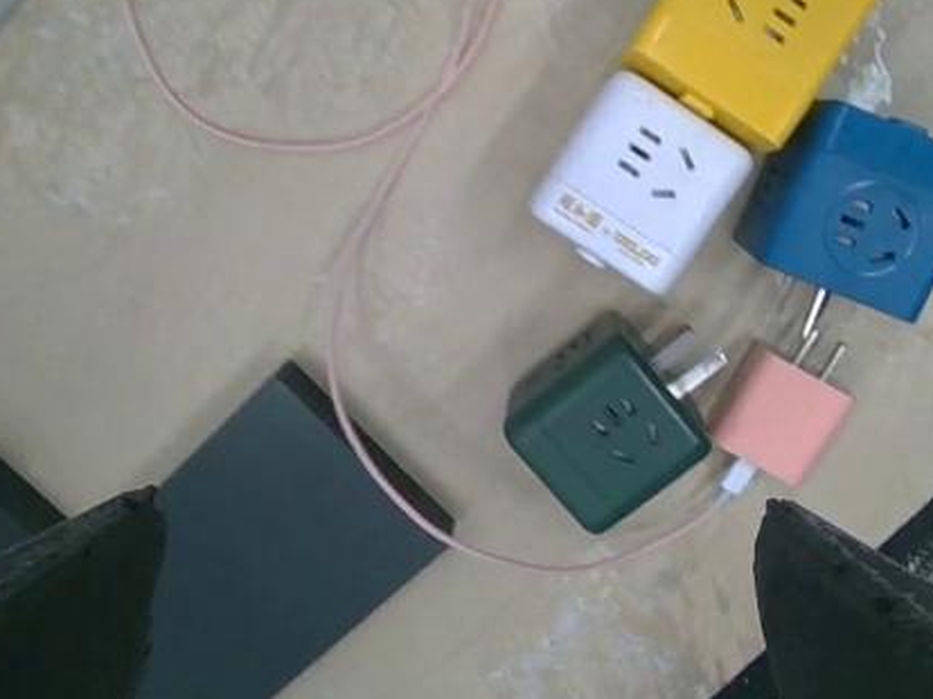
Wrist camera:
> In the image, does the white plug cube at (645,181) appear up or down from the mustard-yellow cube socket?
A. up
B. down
B
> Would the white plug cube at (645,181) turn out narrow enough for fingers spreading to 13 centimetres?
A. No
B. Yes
B
